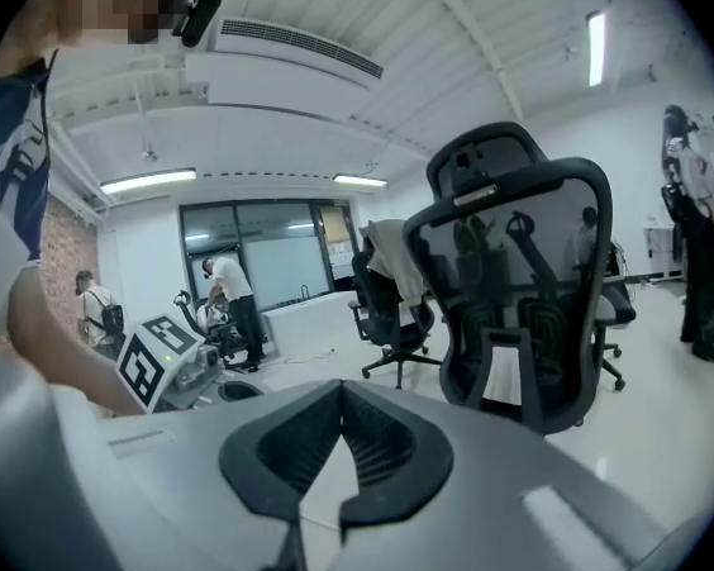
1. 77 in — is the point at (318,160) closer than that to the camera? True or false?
False
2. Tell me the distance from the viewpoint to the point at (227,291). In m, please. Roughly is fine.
Approximately 1.89 m
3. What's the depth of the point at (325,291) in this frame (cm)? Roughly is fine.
Approximately 392 cm
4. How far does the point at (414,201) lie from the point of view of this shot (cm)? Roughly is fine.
Approximately 370 cm
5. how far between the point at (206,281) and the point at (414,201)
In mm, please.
Approximately 4142 mm
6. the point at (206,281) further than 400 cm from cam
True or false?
False
